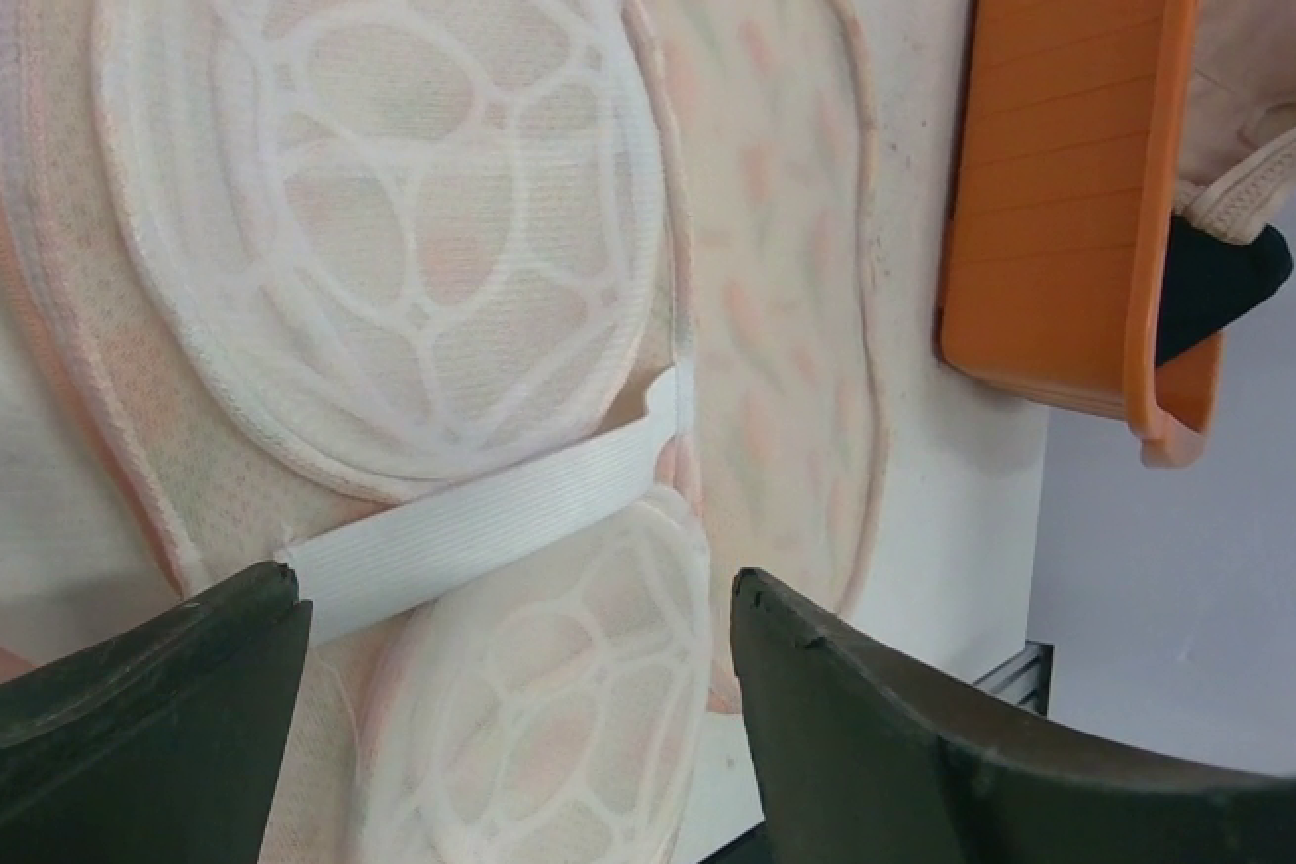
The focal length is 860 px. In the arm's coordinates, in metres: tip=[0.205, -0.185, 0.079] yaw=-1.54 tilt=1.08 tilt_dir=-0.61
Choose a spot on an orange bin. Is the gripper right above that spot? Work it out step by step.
Orange bin: pixel (1079, 60)
Going straight down, the gripper lands at: (357, 550)
Error right in the picture ~ 0.383 m
Error up in the picture ~ 0.197 m
Picture right, in the arm's axes = (cos(yaw), sin(yaw)) = (cos(-1.54), sin(-1.54)) = (0.031, -1.000)
Picture up, in the arm's axes = (-sin(yaw), cos(yaw)) = (1.000, 0.031)
Move = error right * picture right + error up * picture up = 0.383 * (0.031, -1.000) + 0.197 * (1.000, 0.031) = (0.209, -0.377) m
New position = tip + move = (0.205, -0.185) + (0.209, -0.377) = (0.414, -0.562) m
Distance to move = sqrt(0.209**2 + (-0.377)**2) = 0.431 m
Lined up (within 0.02 m)? 0.431 >= 0.02, so no
